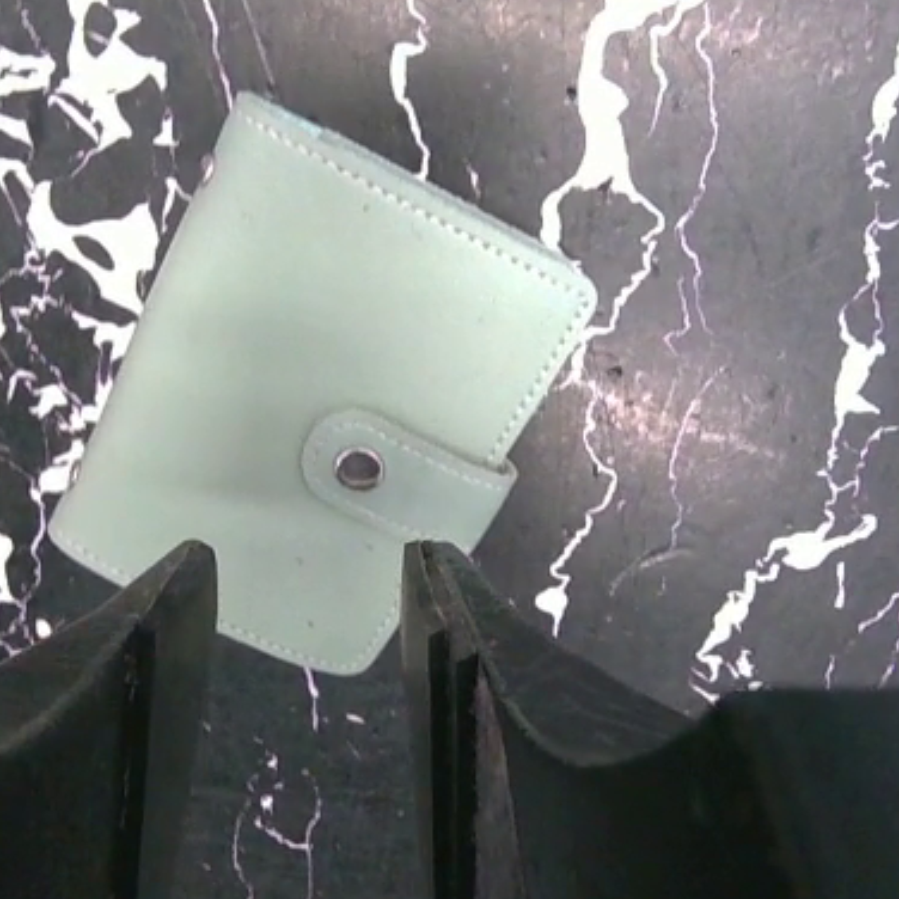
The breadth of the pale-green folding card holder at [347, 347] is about 8.4 centimeters.
